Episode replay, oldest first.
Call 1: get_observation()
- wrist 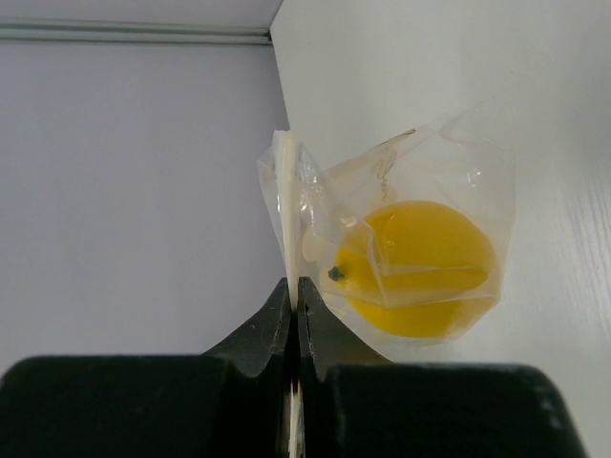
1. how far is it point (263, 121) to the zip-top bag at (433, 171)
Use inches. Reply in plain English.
A straight line from point (263, 121) to the zip-top bag at (433, 171) would be 21.1 inches long.
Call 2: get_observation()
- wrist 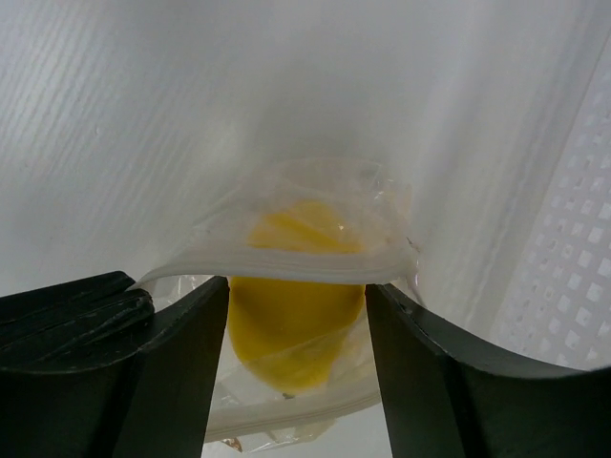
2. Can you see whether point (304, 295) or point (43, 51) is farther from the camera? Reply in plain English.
Of point (304, 295) and point (43, 51), the more remote from the camera is point (43, 51).
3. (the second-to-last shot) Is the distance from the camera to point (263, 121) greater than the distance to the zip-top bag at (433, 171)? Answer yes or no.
yes
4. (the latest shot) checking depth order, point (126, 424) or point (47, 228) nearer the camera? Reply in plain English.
Comparing point (126, 424) and point (47, 228), the smaller distance from the camera belongs to point (126, 424).
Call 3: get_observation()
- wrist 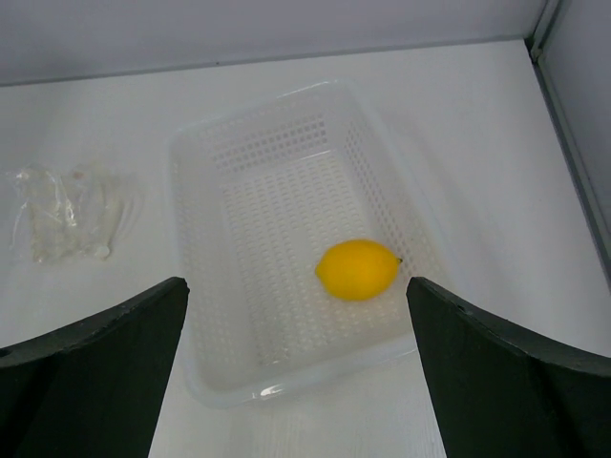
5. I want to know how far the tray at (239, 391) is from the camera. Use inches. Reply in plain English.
The z-distance from the camera to the tray at (239, 391) is 12.4 inches.
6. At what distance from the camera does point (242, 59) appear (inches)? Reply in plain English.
The camera's distance to point (242, 59) comes out to 27.3 inches.
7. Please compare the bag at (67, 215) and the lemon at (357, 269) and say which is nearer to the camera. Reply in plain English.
For the bag at (67, 215) versus the lemon at (357, 269), closer to the camera is the lemon.
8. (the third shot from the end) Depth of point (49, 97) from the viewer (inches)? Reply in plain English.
The camera sees point (49, 97) at a depth of 26.1 inches.
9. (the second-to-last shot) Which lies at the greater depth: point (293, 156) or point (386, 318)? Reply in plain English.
When point (293, 156) and point (386, 318) are compared by camera distance, the farther is point (293, 156).
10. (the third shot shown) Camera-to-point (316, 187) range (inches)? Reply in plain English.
The z-distance from the camera to point (316, 187) is 20.6 inches.
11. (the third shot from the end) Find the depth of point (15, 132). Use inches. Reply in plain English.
The range from the camera to point (15, 132) is 25.2 inches.
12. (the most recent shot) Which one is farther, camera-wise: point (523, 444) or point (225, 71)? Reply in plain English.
Of point (523, 444) and point (225, 71), the more distant from the viewpoint is point (225, 71).
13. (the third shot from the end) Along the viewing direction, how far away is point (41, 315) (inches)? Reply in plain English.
Looking through the camera, point (41, 315) is about 24.7 inches away.
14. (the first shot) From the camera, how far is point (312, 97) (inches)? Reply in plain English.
From the lens, point (312, 97) is about 25.3 inches away.
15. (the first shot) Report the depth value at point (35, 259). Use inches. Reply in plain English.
The estimated depth of point (35, 259) from the camera is 24.9 inches.
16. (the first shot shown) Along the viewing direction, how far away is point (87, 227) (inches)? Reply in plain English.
Looking through the camera, point (87, 227) is about 26.3 inches away.
